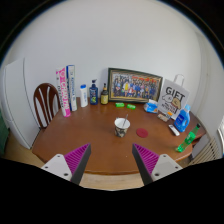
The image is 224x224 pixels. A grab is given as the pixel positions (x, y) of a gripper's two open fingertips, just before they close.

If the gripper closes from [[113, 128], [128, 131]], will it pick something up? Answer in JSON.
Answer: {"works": true}

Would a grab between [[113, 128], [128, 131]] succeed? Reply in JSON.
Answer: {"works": true}

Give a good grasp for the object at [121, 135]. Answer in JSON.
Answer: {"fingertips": [[113, 128], [127, 132]]}

